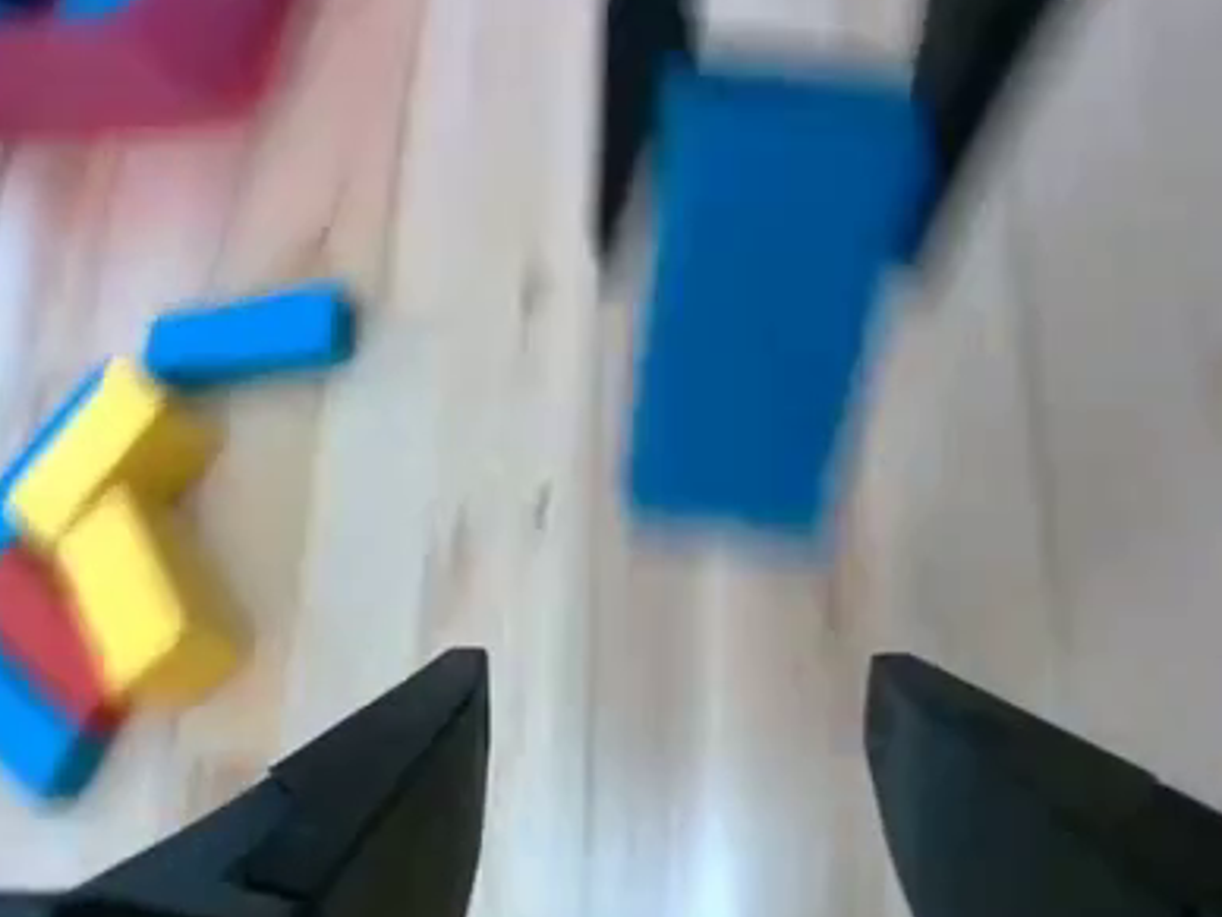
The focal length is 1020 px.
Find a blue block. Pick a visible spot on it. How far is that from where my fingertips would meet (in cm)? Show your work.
Where the fingertips would meet: pixel (686, 704), depth: about 11.0 cm
Blue block: pixel (757, 297), depth: about 12.3 cm
Ahead = object depth - fingertip depth = 12.3 - 11.0 = 1.3 cm
Right of the fingertips: about 1.0 cm
Down from the fingertips: about -4.7 cm
Total distance = sqrt(ahead^2 + right^2 + down^2) = sqrt(1.3^2 + 1.0^2 + (-4.7)^2) = 5.0 cm
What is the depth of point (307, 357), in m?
0.339
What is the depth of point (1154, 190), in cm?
27.9
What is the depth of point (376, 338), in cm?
34.7
